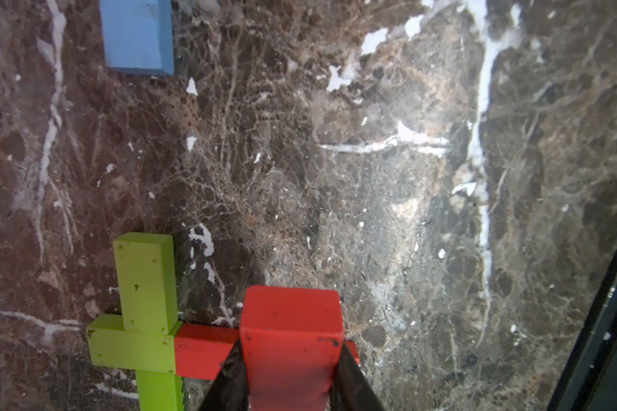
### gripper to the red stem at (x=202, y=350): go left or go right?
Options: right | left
left

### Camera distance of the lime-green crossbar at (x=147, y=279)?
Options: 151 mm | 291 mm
151 mm

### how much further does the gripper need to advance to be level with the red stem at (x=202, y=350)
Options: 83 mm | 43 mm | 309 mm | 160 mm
43 mm

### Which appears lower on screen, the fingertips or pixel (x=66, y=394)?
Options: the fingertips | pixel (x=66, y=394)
pixel (x=66, y=394)

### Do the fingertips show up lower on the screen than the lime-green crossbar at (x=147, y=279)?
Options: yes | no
yes

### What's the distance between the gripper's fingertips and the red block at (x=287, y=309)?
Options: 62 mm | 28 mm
28 mm

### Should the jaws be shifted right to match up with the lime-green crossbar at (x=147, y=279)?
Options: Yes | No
No

